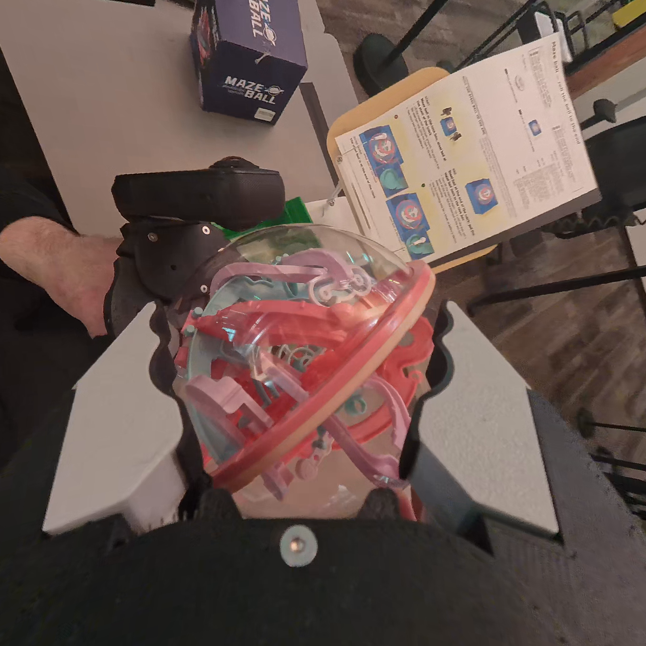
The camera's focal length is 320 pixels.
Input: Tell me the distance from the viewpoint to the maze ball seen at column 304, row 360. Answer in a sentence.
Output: The depth is 4.9 inches.
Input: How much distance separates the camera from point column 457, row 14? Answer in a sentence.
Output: I'd say 100.7 inches.
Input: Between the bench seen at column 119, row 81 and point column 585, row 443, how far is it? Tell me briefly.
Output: Looks like 143.7 inches.
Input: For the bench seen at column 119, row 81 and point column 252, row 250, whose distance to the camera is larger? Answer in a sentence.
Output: The bench seen at column 119, row 81 is deeper.
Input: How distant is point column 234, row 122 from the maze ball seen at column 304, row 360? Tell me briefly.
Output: Just about 29.6 inches.
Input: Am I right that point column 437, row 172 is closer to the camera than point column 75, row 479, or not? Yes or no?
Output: no
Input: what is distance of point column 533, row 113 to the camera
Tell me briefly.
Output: Close to 23.5 inches.
